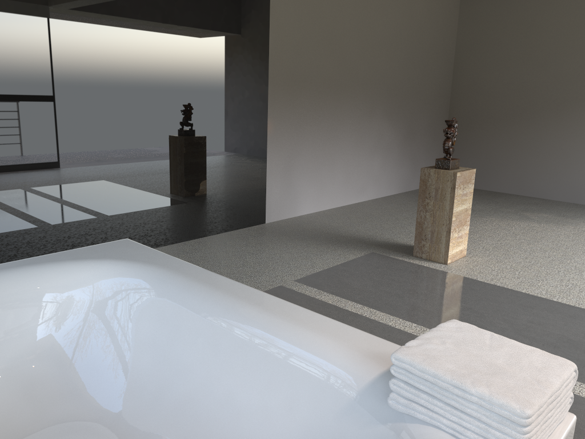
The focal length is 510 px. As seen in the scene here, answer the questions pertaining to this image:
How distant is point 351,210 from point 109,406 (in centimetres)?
394

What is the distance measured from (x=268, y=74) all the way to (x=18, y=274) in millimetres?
3077

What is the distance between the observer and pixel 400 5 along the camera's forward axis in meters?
5.86

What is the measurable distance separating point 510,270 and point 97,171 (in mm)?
3037

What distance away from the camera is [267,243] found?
13.7 feet

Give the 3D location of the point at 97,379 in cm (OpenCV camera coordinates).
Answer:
(-74, 63, 192)

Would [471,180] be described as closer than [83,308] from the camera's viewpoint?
No

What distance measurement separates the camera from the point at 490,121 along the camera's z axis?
6879 mm

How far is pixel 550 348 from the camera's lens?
2.55m

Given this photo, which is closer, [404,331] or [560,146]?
[404,331]

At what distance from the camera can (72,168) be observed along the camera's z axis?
336 centimetres

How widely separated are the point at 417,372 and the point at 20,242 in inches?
114

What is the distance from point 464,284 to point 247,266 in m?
1.49

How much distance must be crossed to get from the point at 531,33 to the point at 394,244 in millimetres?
3938

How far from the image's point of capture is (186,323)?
181cm

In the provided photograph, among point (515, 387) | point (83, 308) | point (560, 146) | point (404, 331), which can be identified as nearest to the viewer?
point (515, 387)

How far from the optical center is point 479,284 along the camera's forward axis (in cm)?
340

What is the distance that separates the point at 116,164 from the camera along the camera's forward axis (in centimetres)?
359

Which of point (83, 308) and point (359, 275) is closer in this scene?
point (83, 308)

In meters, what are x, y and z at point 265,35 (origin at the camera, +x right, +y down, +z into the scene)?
(-0.23, -1.56, 4.41)

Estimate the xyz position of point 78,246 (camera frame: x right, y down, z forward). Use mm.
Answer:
(-1472, 222, 3486)

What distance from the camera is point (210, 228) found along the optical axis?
4.34 meters

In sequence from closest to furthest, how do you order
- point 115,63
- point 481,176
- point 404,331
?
point 404,331 → point 115,63 → point 481,176
